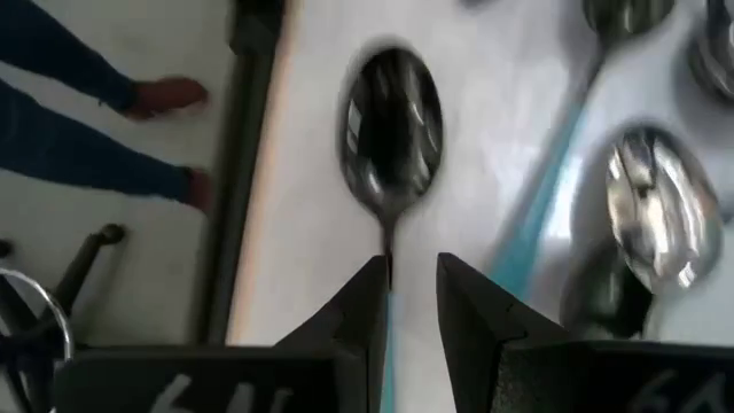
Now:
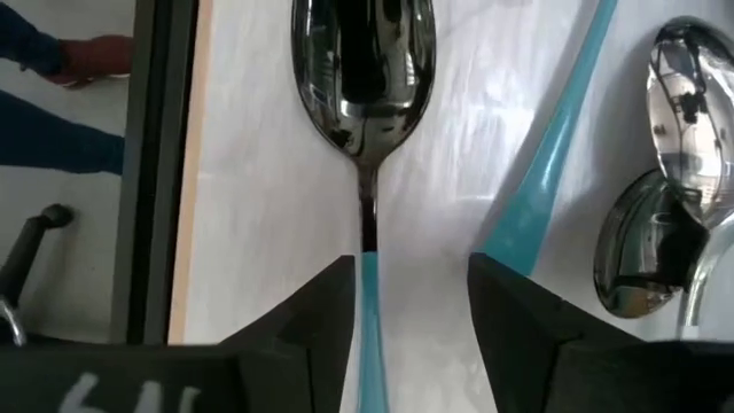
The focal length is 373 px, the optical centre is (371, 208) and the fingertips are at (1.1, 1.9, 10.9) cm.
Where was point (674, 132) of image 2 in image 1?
[631, 209]
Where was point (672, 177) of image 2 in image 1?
[627, 243]
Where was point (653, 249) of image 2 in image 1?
[611, 298]
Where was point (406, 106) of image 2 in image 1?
[419, 178]
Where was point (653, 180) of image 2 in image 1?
[614, 245]
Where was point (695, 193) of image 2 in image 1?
[647, 259]
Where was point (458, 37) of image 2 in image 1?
[465, 123]
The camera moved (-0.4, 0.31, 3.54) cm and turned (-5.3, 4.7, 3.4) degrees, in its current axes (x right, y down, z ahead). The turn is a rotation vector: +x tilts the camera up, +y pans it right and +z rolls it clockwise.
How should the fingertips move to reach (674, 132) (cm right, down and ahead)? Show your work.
Same point in image 1: (631, 209)
Lens distortion: small
Without the rotation = (631, 209) rotated by (5.3, -4.7, -3.4) degrees = (588, 161)
Shift in x = 588 - 674 = -86 px
Pixels from centre = 588 - 371 = 217 px
Depth = (focal length * move right - pixels from centre * move ahead) / shift = (373 * (-0.4) - 217 * 3.54) / (-86) = (-149.2 - 768.18) / (-86) = -917.38 / (-86) = 10.7 cm
Right of the camera = (x - centre x) * depth / focal length = (674 - 371) * 10.7 / 373 = 8.7 cm
Down from the camera = (y - centre y) * depth / focal length = (132 - 208) * 10.7 / 373 = -2.2 cm
From the fingertips = (right, down, depth) - fingertips = (8.7, -2.2, 10.7) - (1.1, 1.9, 10.9) = (7.6, -4.1, -0.2) cm
Would closing now pinch that exact spot? no
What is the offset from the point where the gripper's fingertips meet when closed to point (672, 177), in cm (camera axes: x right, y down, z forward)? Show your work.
Same point in image 1: (627, 243)
Lens distortion: small
Without the rotation = (627, 243) rotated by (5.3, -4.7, -3.4) degrees = (584, 194)
Shift in x = 584 - 672 = -88 px
Pixels from centre = 584 - 371 = 213 px
Depth = (focal length * move right - pixels from centre * move ahead) / shift = (373 * (-0.4) - 213 * 3.54) / (-88) = (-149.2 - 754.02) / (-88) = -903.22 / (-88) = 10.3 cm
Right of the camera = (x - centre x) * depth / focal length = (672 - 371) * 10.3 / 373 = 8.3 cm
Down from the camera = (y - centre y) * depth / focal length = (177 - 208) * 10.3 / 373 = -0.9 cm
From the fingertips = (right, down, depth) - fingertips = (8.3, -0.9, 10.3) - (1.1, 1.9, 10.9) = (7.2, -2.8, -0.6) cm
Would closing now pinch that exact spot? no
